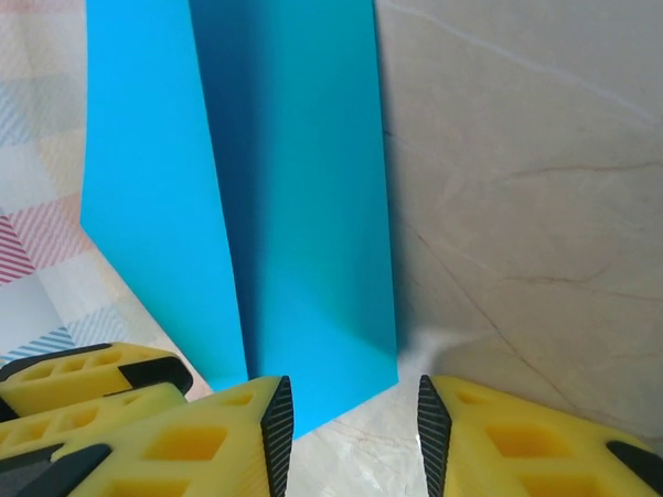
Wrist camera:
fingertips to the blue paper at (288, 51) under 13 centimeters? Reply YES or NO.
YES.
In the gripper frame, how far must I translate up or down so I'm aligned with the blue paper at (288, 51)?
6.8 centimeters up.
